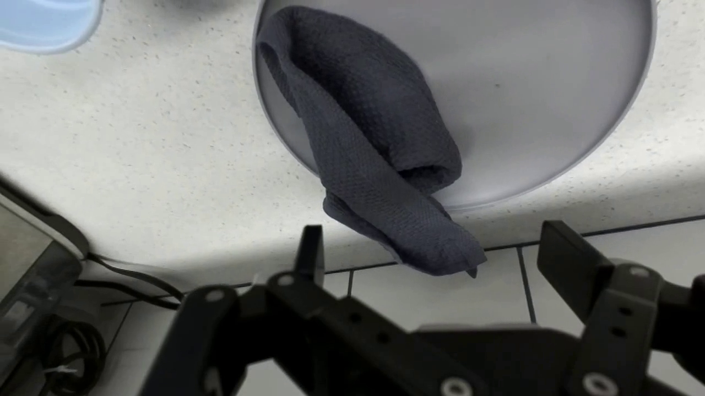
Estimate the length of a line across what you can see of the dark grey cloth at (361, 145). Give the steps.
Physical span ≈ 9.1 cm
Edge pixels: (317, 164), (439, 114)
Span in pixels = sqrt((439 - 317)^2 + (164 - 114)^2) = 132 px
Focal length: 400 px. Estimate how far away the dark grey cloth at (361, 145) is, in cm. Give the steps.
Distance from the camera = focal length * physical span / span in pixels = 400 * 9.1 / 132 = 27.6 cm
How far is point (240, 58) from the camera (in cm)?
29.9
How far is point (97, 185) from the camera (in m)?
0.435
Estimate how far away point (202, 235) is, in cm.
49.2
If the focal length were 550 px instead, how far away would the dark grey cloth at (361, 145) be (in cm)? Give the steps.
Distance from the camera = focal length * physical span / span in pixels = 550 * 9.1 / 132 = 37.9 cm
